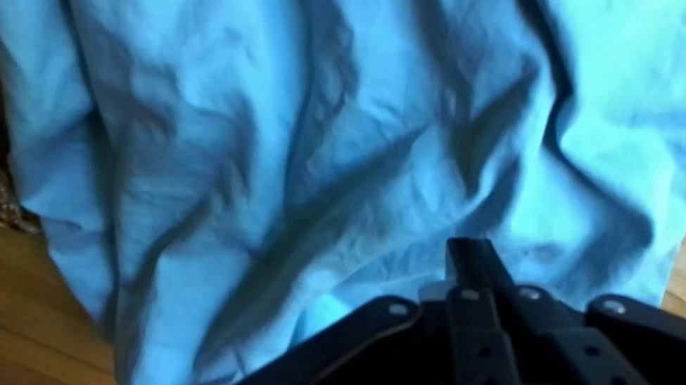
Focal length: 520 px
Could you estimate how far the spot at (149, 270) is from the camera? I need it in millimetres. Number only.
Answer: 268
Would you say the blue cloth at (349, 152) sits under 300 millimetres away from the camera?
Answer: Yes.
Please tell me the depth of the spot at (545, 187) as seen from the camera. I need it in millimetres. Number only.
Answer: 209
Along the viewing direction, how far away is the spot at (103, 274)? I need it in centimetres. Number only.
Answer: 29.8
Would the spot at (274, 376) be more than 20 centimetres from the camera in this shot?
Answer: No.
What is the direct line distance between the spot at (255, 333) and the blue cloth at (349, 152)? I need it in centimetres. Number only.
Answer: 9.6
